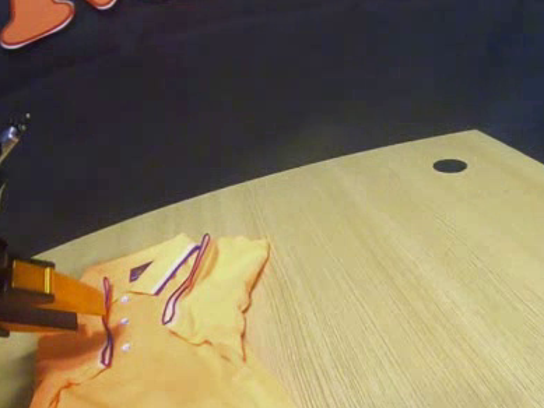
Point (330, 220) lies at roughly 57.0 centimetres from the camera.
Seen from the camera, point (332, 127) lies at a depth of 71.9 centimetres.
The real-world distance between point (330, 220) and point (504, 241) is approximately 21.8 centimetres.
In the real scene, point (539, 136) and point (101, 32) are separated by 79.9 centimetres, point to point.
